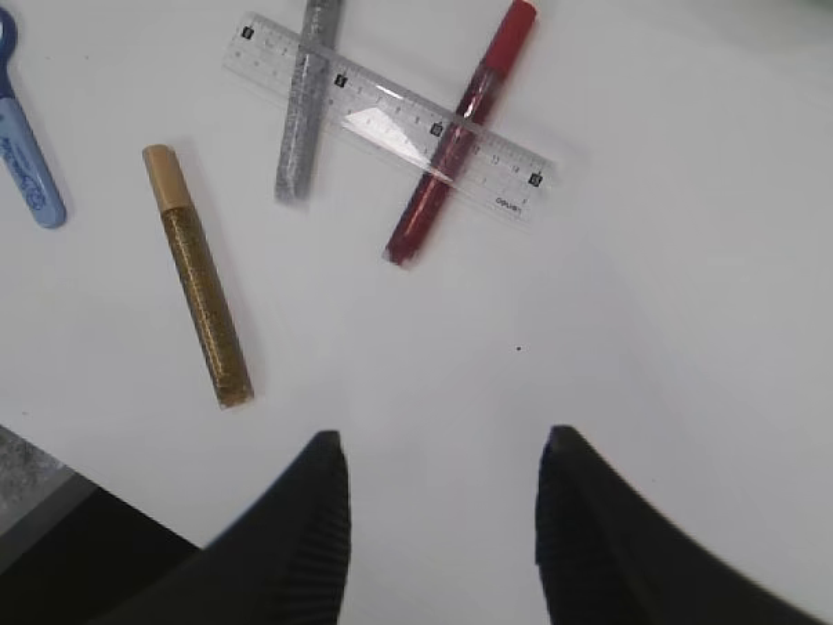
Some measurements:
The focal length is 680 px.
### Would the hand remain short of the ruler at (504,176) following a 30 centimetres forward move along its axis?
no

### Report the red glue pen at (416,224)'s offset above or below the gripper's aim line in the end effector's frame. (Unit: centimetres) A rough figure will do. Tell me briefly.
You'd move 2 centimetres down.

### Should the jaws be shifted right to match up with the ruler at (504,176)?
yes

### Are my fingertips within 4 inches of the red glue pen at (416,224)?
no

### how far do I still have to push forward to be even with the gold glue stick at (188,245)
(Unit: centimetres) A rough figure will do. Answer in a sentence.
The forward distance from the fingertips along the approach axis to the gold glue stick at (188,245) is 21 centimetres.

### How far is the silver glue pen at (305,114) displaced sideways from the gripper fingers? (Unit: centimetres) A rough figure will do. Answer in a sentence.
Measured left/right from the fingertips, the silver glue pen at (305,114) sits 6 centimetres left.

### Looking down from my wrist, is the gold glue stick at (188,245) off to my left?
yes

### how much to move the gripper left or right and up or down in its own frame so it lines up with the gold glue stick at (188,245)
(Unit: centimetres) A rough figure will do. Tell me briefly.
You'd move 11 centimetres left and 3 centimetres down.

